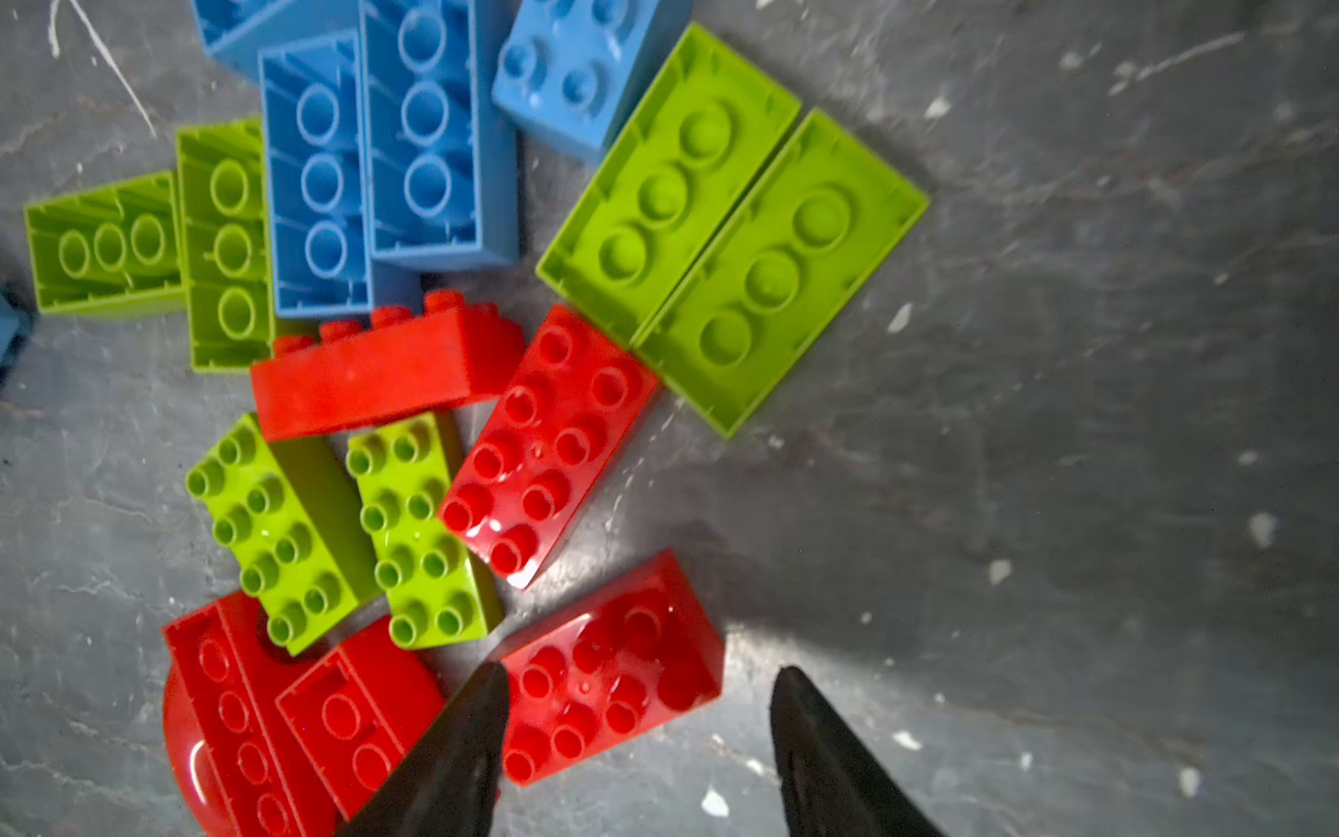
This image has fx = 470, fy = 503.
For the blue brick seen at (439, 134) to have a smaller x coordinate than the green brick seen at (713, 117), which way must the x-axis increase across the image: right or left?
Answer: right
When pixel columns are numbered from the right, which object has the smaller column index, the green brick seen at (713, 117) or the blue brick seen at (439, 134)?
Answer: the green brick
